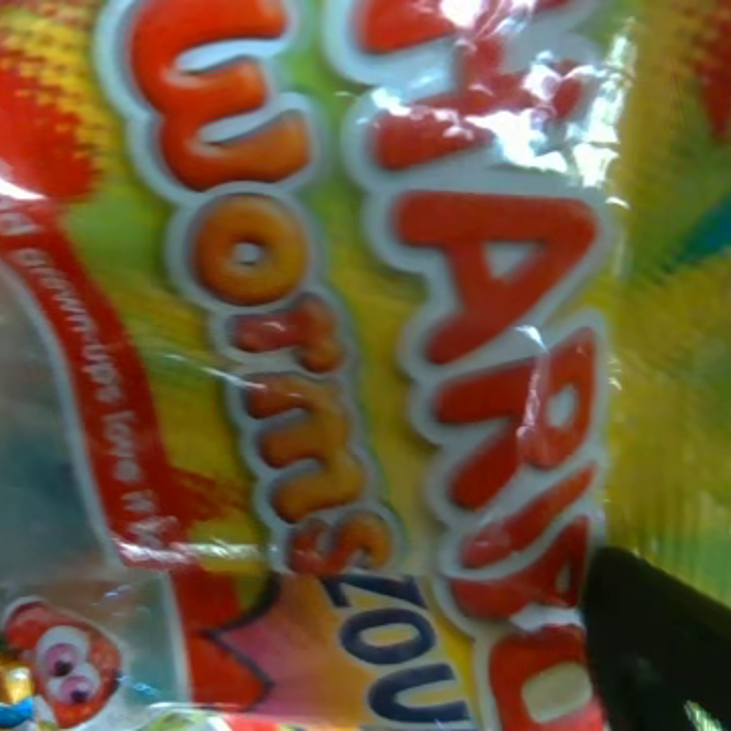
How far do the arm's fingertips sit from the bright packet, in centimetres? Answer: Roughly 5.0 centimetres.
